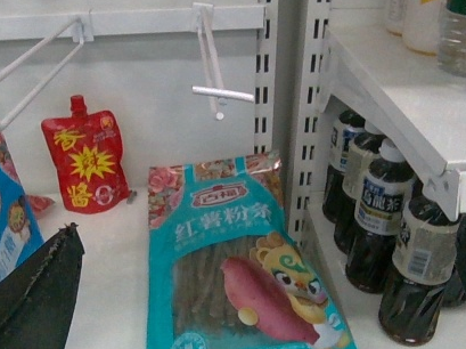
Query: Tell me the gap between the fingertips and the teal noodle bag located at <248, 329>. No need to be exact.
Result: ~37 cm
